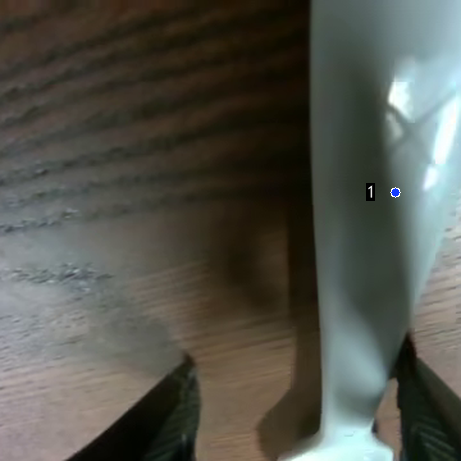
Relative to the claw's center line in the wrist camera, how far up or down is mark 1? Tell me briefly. Around 50 millimeters up, I think.
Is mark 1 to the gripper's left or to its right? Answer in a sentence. That's right.
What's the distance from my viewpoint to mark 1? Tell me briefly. 62 millimeters, roughly.
